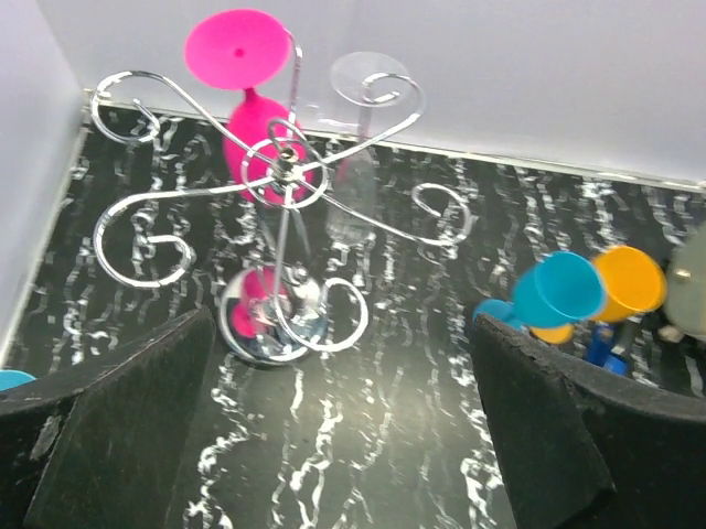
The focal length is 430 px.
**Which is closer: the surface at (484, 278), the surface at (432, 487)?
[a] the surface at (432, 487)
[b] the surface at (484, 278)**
a

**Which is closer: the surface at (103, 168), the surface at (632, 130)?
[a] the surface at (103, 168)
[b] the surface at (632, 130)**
a

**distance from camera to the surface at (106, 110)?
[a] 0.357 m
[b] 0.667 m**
b

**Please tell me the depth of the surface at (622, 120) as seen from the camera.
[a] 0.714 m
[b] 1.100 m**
a

